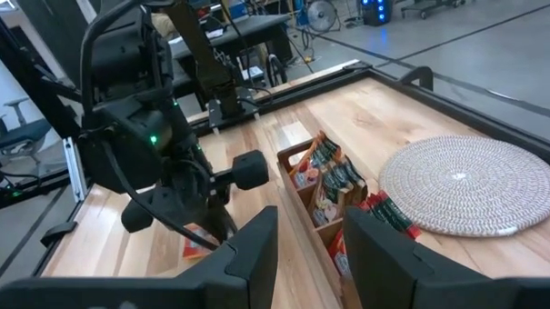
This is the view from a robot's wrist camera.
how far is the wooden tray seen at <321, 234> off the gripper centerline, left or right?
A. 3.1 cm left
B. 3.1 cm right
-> B
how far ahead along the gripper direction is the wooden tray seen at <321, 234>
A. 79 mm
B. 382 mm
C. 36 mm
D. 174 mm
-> D
